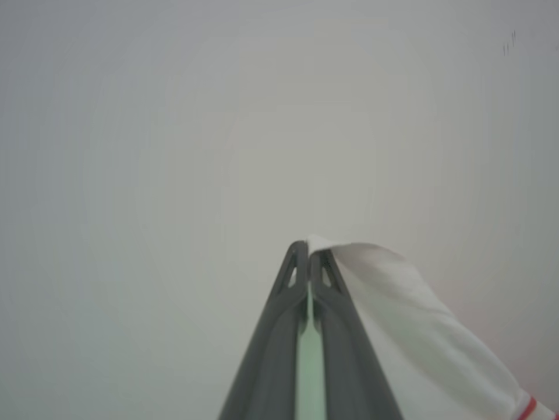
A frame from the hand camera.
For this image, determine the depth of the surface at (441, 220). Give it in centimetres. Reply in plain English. It's about 33.8 cm away.
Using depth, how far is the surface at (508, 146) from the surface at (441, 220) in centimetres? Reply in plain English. Roughly 13.4 cm.
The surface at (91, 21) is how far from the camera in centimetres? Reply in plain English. Maybe 33.2 cm.
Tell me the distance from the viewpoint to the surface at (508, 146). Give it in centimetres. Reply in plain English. Its depth is about 33.6 cm.
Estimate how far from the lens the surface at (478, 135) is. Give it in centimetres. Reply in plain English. 33.6 cm or so.
